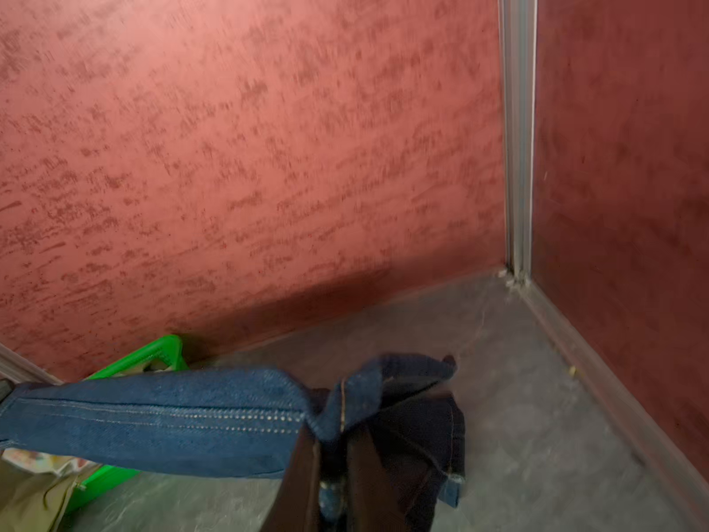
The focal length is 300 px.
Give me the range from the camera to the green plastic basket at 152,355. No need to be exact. The green plastic basket at 152,355 lies at roughly 674 millimetres from the camera.
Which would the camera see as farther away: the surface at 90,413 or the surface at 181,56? Depth comparison of the surface at 90,413 and the surface at 181,56: the farther is the surface at 181,56.
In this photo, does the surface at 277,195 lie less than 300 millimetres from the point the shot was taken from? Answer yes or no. no
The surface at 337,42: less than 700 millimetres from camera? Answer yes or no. yes
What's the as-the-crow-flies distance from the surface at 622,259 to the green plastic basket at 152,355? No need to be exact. Going straight from the surface at 622,259 to the green plastic basket at 152,355 covers 880 millimetres.
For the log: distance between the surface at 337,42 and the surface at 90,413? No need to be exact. The surface at 90,413 lies at a distance from the surface at 337,42 of about 459 millimetres.
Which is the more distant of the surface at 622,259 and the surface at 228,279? From the camera's viewpoint, the farther of the surface at 622,259 and the surface at 228,279 is the surface at 228,279.
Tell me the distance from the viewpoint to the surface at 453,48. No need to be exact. The surface at 453,48 lies at roughly 432 millimetres from the camera.
